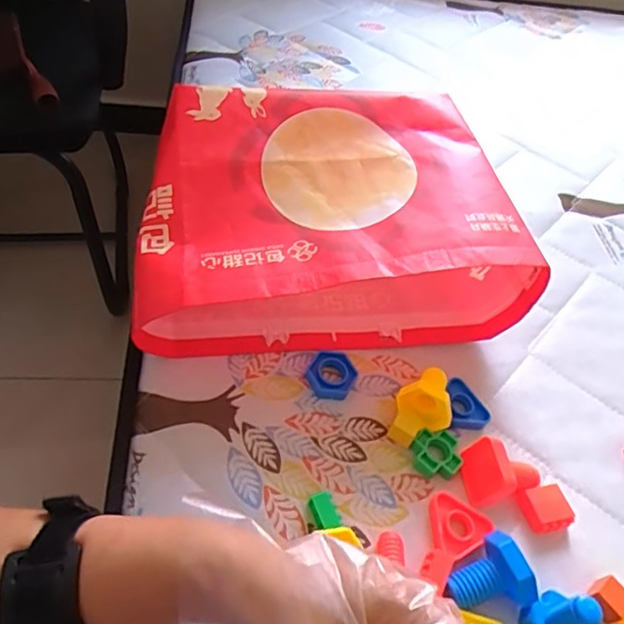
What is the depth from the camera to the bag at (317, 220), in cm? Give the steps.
Edges: (134, 268), (550, 268)
Physical size parallel to the image plane: about 41.3 cm
Size in the image = 550 - 134 = 416 px
Focal length: about 560 px
Distance = focal length * physical size / size in the image = 560 * 41.3 / 416 = 55.6 cm
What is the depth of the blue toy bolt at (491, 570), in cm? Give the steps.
Edges: (444, 590), (538, 590)
Physical size parallel to the image plane: about 6.5 cm
Size in the image = 538 - 444 = 94 px
Distance = focal length * physical size / size in the image = 560 * 6.5 / 94 = 38.7 cm
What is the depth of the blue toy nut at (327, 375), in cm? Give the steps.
Edges: (304, 375), (357, 375)
Physical size parallel to the image plane: about 4.8 cm
Size in the image = 357 - 304 = 53 px
Distance = focal length * physical size / size in the image = 560 * 4.8 / 53 = 50.7 cm
